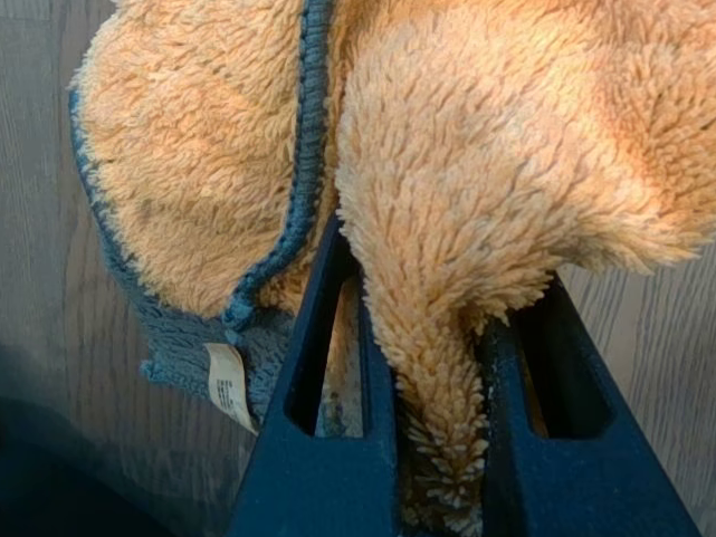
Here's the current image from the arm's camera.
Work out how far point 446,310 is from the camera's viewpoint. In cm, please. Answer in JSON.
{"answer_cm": 9.3}
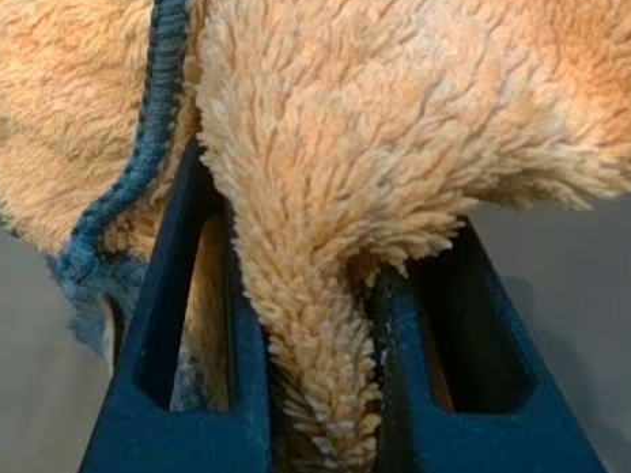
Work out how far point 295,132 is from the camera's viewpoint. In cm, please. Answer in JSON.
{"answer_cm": 9.1}
